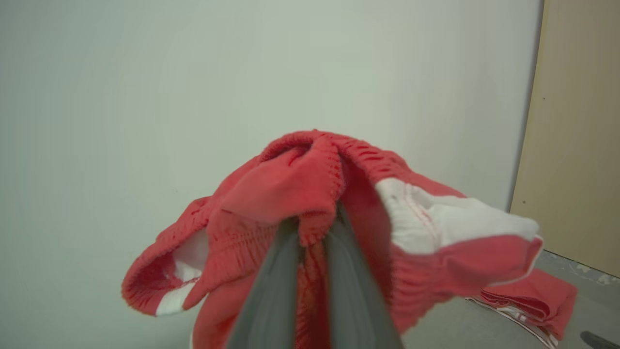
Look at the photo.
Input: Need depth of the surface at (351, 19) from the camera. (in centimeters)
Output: 51.6
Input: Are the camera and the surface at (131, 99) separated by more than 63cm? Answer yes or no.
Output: no
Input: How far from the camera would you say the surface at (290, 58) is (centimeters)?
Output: 49.4
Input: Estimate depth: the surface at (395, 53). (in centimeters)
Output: 57.4
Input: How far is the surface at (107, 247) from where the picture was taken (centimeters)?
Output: 42.8
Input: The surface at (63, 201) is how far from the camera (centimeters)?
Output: 37.9
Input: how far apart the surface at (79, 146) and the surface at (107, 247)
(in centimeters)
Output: 19.0
